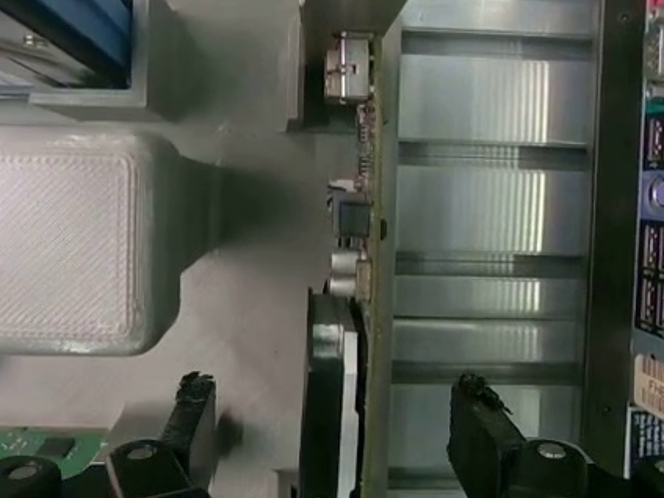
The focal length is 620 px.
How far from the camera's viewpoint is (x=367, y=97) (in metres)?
0.137

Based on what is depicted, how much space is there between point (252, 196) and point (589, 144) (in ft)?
0.388

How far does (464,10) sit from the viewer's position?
21.8cm

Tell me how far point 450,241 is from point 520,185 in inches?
1.29

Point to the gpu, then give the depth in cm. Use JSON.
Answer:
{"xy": [328, 404], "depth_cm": 14.4}

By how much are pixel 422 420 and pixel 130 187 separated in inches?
7.21

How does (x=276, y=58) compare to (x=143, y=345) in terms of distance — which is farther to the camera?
(x=276, y=58)

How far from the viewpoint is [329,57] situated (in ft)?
0.492

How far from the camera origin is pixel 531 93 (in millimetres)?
222

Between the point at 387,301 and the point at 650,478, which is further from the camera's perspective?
the point at 387,301

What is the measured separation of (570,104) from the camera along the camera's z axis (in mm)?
224

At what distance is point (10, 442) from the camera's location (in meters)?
0.204

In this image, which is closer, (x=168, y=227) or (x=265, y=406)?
(x=168, y=227)

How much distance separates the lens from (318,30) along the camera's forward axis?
0.128 m

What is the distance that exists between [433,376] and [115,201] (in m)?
0.178

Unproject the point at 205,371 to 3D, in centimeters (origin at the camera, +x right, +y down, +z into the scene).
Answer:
(-4.4, 4.3, 21.8)

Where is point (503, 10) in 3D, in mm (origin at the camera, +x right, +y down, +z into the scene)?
(62, -86, 219)

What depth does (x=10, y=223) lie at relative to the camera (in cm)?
7.2
